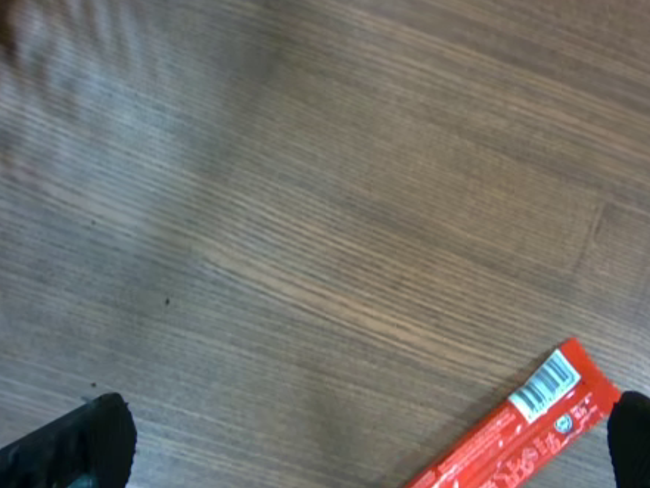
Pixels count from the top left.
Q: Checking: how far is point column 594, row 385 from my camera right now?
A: Point column 594, row 385 sits about 20.1 centimetres away.
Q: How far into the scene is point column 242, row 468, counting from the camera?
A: It's roughly 20.7 centimetres from the lens.
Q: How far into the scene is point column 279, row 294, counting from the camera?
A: Close to 21.1 centimetres.
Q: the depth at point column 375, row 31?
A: Approximately 21.9 centimetres.
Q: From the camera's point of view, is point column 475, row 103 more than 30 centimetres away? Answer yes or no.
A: no
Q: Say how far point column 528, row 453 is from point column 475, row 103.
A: The distance is about 15.8 centimetres.
